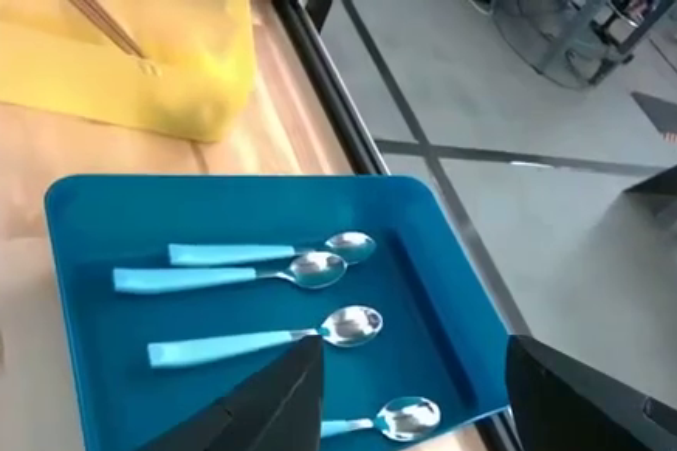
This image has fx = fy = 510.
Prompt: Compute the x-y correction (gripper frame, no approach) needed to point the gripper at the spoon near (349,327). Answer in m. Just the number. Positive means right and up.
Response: (-0.033, -0.103)

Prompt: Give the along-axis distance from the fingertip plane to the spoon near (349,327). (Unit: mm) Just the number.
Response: 221

